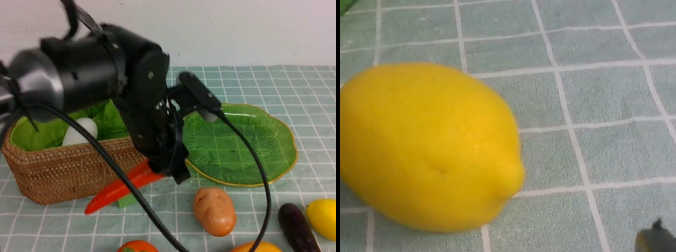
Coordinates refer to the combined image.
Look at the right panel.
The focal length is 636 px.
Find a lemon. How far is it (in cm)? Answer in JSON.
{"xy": [424, 146], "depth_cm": 23.2}
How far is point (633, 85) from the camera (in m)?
0.335
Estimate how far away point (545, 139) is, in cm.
31.0
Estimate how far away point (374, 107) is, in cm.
24.4
